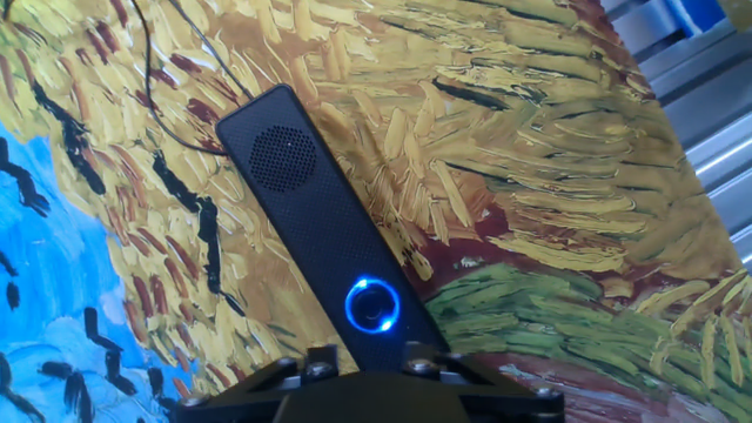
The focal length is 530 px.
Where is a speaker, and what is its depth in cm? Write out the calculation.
Location: (270, 136)
Edges: (294, 259), (367, 214)
Size in pixels = √((367 − 294)² + (259 − 214)²) = 86 px
Real size ≈ 5.0 cm
Depth = focal length × real size ÷ size in pixels = 530 × 5.0 ÷ 86 = 30.8 cm
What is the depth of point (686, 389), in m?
0.371
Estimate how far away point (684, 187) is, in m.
0.376
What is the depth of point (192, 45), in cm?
36.3
